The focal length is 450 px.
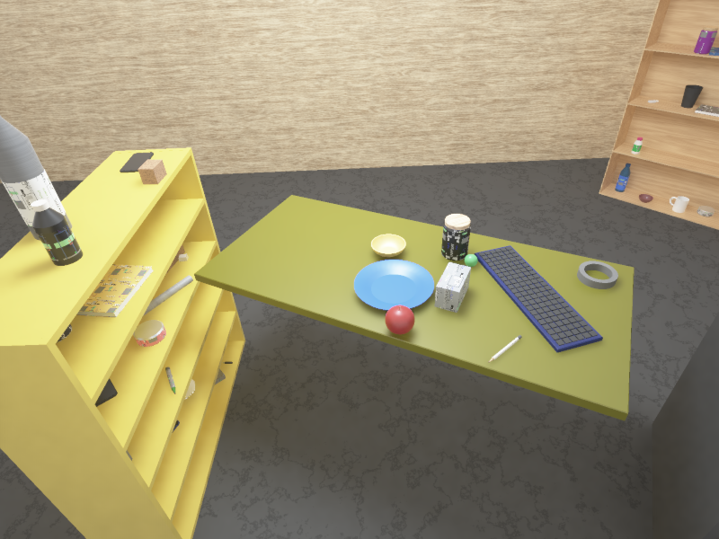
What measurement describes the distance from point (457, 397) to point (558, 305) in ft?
2.430

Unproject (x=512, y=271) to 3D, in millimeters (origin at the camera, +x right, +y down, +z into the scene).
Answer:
(458, 7, 1354)

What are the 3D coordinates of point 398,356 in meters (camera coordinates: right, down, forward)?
(0.173, 0.384, 2.010)

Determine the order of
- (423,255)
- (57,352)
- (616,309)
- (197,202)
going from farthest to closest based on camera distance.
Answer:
(197,202), (423,255), (616,309), (57,352)

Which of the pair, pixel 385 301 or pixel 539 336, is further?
pixel 385 301

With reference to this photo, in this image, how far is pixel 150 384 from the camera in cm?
121.8

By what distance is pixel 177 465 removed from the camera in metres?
1.426

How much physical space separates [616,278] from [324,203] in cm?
102.9

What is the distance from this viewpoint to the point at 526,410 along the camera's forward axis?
176.0cm

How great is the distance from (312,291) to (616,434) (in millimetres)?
1251

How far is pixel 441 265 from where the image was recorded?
4.664 ft

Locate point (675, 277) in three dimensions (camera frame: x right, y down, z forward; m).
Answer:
(1.640, 0.040, 2.353)

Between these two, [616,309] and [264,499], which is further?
[264,499]

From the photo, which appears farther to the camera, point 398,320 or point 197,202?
point 197,202

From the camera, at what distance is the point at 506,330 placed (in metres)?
1.188

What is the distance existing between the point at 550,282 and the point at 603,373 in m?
0.338

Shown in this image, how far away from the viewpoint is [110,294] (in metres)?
1.208

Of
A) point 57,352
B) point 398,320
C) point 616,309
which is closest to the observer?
point 57,352

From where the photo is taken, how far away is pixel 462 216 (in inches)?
55.03

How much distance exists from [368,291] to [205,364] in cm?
81.5

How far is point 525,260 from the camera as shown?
1.398 m

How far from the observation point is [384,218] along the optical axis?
65.35 inches

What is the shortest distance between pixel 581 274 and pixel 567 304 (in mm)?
147
